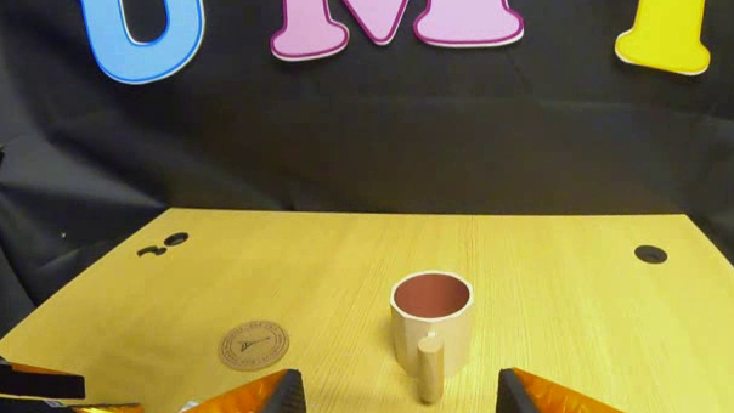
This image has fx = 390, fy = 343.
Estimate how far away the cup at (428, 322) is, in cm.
33.6
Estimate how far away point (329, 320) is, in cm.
44.7
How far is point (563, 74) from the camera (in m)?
0.486
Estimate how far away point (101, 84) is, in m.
0.582
